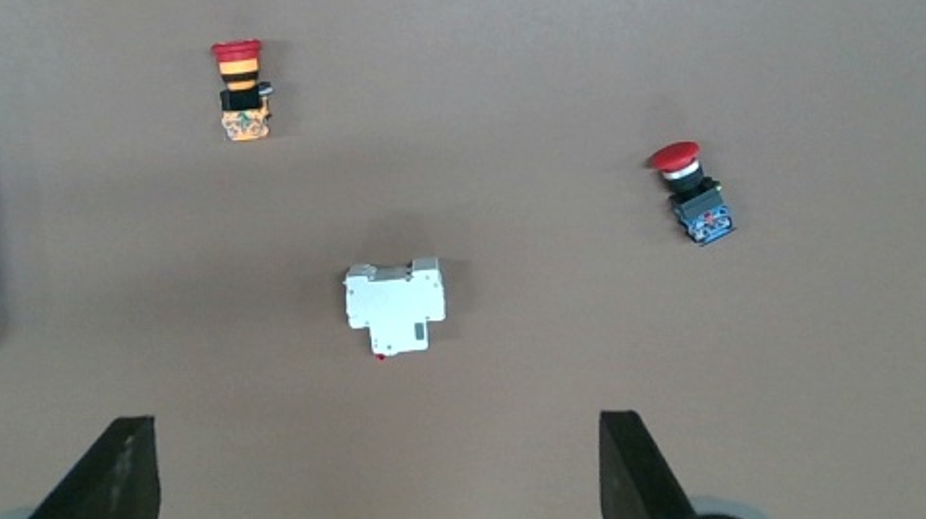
Measured at the fingertips, my distance to the white breaker is 43.8 cm.
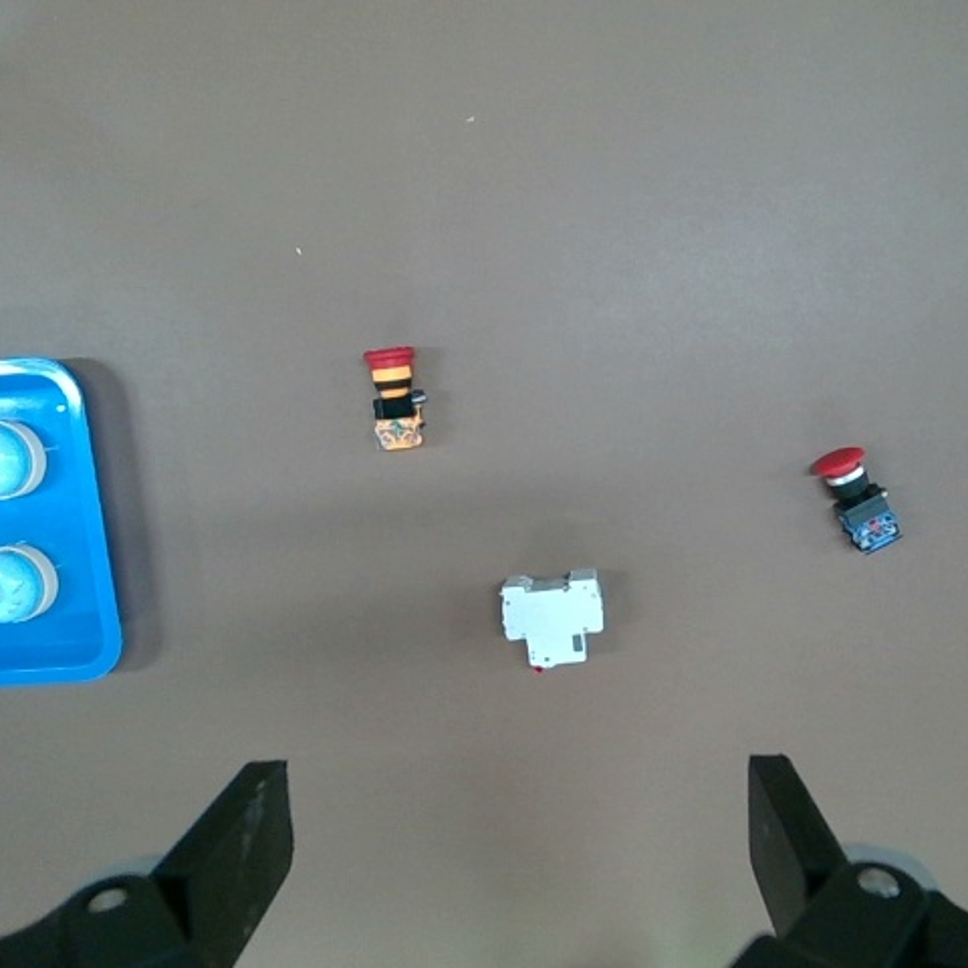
Measured at the fingertips, my distance to the white block is 44.6 cm.
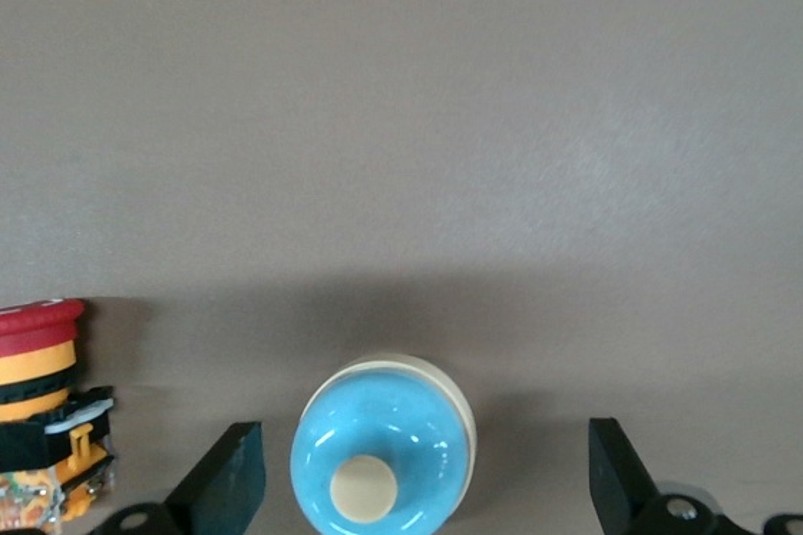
Measured at the fingertips, my distance to the cream button is 1.8 cm.
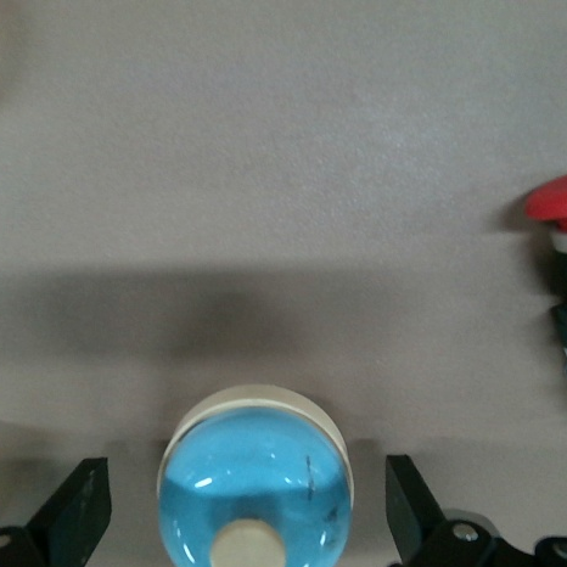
Measured at the fingertips, my distance to the blue bell seen at (x=253, y=493) is 3.8 cm.
